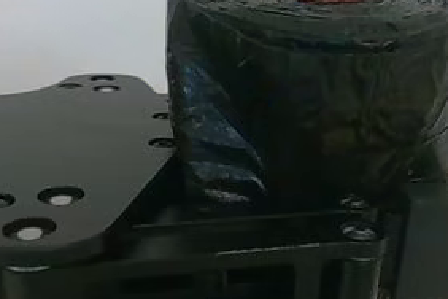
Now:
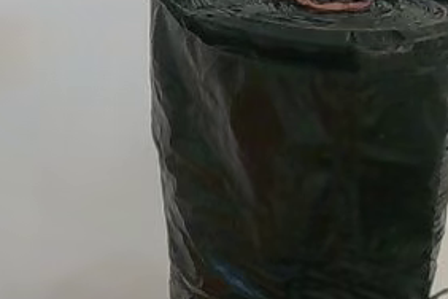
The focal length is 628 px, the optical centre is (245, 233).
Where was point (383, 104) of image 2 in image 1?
on the gripper
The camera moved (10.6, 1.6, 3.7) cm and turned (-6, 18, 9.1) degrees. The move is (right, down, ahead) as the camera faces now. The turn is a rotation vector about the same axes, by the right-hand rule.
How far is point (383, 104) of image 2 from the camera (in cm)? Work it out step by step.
In image 1: it moves with the camera, so can't triangulate
Depth by eye ≈ 7.7 cm
